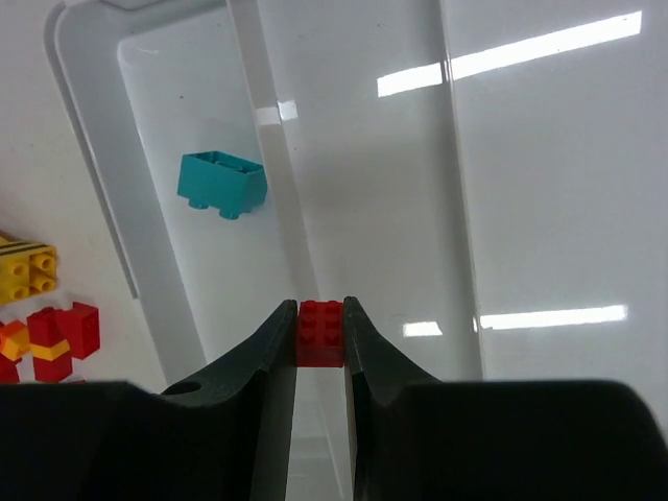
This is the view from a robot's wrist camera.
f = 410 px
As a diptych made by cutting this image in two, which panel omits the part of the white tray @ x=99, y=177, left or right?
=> right
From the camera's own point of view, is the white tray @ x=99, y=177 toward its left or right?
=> left
